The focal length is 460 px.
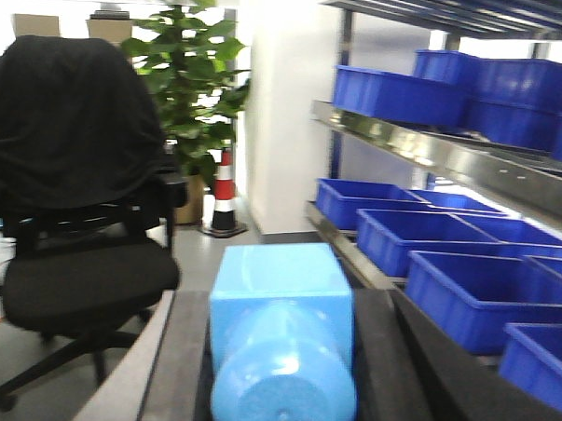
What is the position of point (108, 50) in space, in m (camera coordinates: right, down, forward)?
(-0.609, -0.566, 1.624)

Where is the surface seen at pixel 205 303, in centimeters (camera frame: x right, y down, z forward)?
(-1.7, 2.1, 10.5)

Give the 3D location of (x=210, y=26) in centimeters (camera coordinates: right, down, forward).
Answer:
(-41.0, -106.8, 265.4)

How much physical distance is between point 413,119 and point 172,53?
142.2cm

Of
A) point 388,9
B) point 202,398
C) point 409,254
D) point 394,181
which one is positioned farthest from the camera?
point 394,181

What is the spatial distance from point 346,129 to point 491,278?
805 mm

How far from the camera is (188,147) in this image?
261.0 cm

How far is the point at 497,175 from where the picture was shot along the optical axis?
107.8 centimetres

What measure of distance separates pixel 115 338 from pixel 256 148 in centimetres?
136.0

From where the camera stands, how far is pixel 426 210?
212.3cm

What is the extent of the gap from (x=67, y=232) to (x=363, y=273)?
1126 mm

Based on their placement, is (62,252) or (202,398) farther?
(62,252)

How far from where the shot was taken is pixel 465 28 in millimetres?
2300

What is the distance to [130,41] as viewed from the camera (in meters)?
2.335

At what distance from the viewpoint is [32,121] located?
1.544 metres

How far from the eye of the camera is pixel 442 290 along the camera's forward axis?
1.391 m

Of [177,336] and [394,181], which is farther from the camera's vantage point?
[394,181]

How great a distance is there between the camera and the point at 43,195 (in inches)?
61.79

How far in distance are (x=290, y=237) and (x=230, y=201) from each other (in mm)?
483

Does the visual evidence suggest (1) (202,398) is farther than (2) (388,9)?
No

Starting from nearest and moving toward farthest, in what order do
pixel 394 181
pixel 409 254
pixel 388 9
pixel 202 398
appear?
pixel 202 398
pixel 409 254
pixel 388 9
pixel 394 181

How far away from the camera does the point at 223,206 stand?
2.831 m

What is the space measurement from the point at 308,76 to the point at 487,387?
7.808 ft
